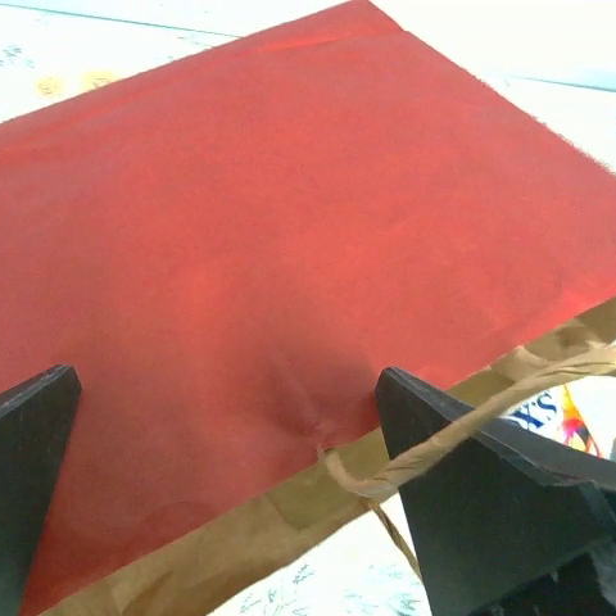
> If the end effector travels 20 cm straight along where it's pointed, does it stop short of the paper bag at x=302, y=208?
Nope.
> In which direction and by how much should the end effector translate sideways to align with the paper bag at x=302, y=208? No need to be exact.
Around 3 cm right.
